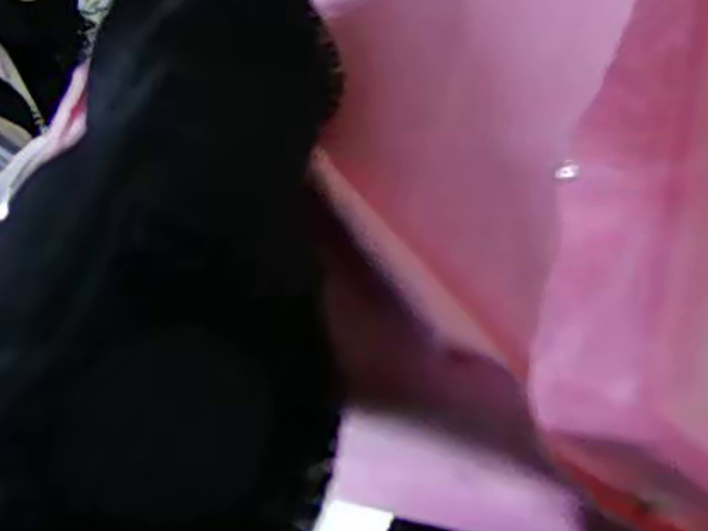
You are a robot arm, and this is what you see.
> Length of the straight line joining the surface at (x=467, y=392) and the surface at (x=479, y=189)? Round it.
About 2cm, straight-line.
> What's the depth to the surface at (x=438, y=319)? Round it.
Its depth is about 8cm.
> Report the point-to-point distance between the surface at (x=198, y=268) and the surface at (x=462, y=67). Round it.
Roughly 3cm.
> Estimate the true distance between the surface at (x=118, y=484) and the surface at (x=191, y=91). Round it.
~3cm
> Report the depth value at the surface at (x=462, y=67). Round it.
9cm, roughly.
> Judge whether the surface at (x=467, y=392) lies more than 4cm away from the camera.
Yes.
